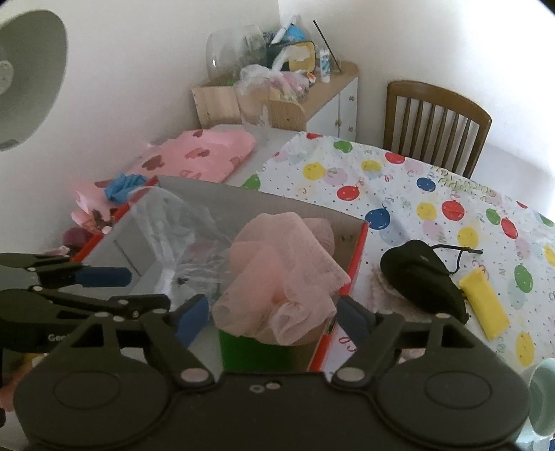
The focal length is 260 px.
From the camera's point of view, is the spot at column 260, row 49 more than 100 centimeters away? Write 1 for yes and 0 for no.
0
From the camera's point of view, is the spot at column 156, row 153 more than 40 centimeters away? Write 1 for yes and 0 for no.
1
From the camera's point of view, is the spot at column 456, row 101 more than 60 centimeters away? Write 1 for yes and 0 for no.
1
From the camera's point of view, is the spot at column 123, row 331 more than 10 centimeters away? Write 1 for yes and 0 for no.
0
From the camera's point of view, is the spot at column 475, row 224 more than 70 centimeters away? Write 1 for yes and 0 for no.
0
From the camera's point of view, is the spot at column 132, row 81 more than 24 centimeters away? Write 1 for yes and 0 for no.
1
